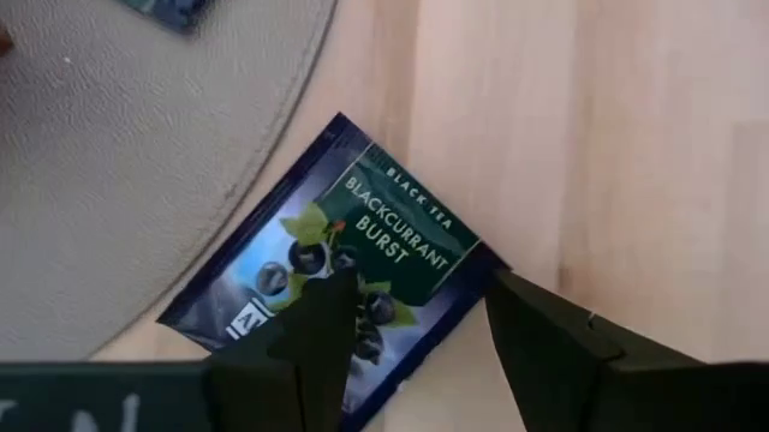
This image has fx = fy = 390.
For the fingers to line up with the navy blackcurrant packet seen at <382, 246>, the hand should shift 12 mm to the left.
